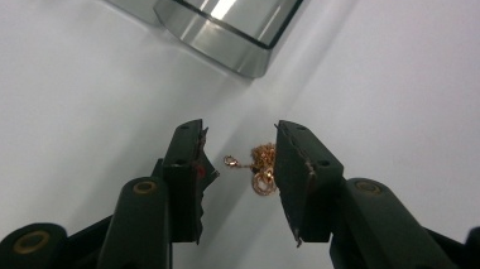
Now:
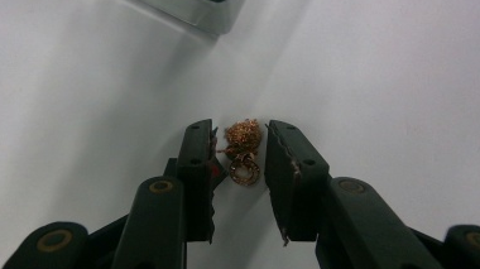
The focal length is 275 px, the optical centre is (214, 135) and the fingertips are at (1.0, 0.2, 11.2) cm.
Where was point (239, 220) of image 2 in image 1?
[258, 227]
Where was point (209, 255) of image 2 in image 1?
[216, 263]
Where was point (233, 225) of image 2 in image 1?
[253, 234]
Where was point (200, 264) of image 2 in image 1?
out of view
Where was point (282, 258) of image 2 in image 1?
[296, 264]
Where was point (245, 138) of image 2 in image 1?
[268, 156]
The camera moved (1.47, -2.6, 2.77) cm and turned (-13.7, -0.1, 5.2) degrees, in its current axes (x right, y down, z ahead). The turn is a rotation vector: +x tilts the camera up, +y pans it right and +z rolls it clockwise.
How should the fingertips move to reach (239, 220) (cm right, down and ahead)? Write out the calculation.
Same point in image 1: (258, 227)
Lens distortion: small
With the camera's turn undone = (258, 227) rotated by (13.7, 0.1, -5.2) degrees = (261, 154)
Parallax in y = 154 − 220 = -66 px
Pixels from centre = 154 − 135 = 19 px
Depth = (focal length × move down − pixels from centre × move ahead) ÷ parallax = (275 × (-2.6) − 19 × 2.77) ÷ (-66) = (-715 − 52.63) ÷ (-66) = -767.63 ÷ (-66) = 11.6 cm
Right of the camera = (x − centre x) × depth ÷ focal length = (239 − 214) × 11.6 ÷ 275 = 1.1 cm
Down from the camera = (y − centre y) × depth ÷ focal length = (220 − 135) × 11.6 ÷ 275 = 3.6 cm
Offset = (right, down, depth) − fingertips = (1.1, 3.6, 11.6) − (1.0, 0.2, 11.2) = (0.1, 3.4, 0.4) cm
Between the fingers? no
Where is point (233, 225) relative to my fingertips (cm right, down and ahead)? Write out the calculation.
Same point in image 1: (253, 234)
Lens distortion: small
With the camera's turn undone = (253, 234) rotated by (13.7, 0.1, -5.2) degrees = (257, 161)
Parallax in y = 161 − 225 = -64 px
Pixels from centre = 161 − 135 = 26 px
Depth = (focal length × move down − pixels from centre × move ahead) ÷ parallax = (275 × (-2.6) − 26 × 2.77) ÷ (-64) = (-715 − 72.02) ÷ (-64) = -787.02 ÷ (-64) = 12.3 cm
Right of the camera = (x − centre x) × depth ÷ focal length = (233 − 214) × 12.3 ÷ 275 = 0.8 cm
Down from the camera = (y − centre y) × depth ÷ focal length = (225 − 135) × 12.3 ÷ 275 = 4.0 cm
Offset = (right, down, depth) − fingertips = (0.8, 4.0, 12.3) − (1.0, 0.2, 11.2) = (-0.2, 3.8, 1.1) cm
Between the fingers? no
